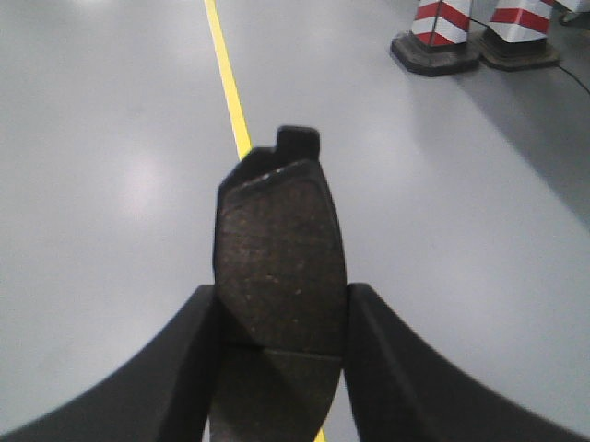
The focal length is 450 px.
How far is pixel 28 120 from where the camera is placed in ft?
6.239

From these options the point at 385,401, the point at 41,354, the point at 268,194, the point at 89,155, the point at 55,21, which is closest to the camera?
the point at 385,401

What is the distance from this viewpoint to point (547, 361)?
113.2 cm

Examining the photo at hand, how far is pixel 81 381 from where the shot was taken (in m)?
1.108

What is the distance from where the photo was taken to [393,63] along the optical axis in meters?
2.166

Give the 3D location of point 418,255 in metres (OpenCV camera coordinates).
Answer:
(0.403, 0.164, 1.366)

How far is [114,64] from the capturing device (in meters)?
2.208

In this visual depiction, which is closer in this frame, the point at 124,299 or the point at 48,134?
the point at 124,299

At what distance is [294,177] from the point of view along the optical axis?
0.118 m

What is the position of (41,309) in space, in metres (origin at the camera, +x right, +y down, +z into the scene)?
(-0.663, 0.299, 1.253)

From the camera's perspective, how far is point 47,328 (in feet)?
3.979

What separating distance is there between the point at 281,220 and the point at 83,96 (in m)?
2.146

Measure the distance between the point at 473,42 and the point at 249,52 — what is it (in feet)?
3.596

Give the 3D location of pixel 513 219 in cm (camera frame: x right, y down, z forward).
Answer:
(73.3, 6.0, 146.2)

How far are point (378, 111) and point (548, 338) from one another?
106.1 centimetres

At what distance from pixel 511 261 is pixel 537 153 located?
1.869 feet

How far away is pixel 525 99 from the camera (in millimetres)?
1941

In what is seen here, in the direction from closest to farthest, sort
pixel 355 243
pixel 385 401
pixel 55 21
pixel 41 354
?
pixel 385 401 < pixel 41 354 < pixel 355 243 < pixel 55 21

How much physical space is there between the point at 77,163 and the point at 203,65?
2.628 feet

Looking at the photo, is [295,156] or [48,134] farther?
[48,134]

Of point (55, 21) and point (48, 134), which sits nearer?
point (48, 134)

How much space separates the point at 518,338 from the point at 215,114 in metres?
1.346

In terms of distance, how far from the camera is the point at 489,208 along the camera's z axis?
150.0cm
